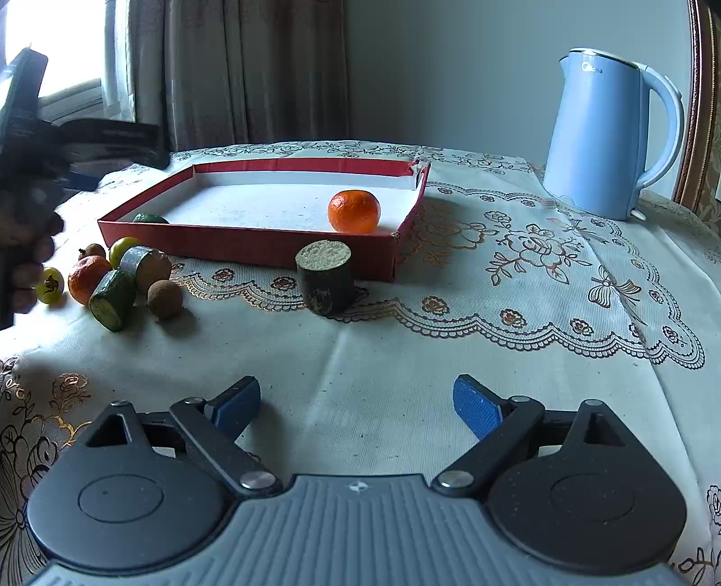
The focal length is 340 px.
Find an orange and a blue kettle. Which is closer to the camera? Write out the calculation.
Orange: at (354, 211), depth ≈ 25.6 cm
Blue kettle: at (606, 135), depth ≈ 30.7 cm
Depths: 25.6 < 30.7
Closer: orange
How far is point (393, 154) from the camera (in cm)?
52.8
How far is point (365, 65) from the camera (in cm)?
109.0
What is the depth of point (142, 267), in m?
0.208
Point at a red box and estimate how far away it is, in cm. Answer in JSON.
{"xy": [253, 246], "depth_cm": 23.6}
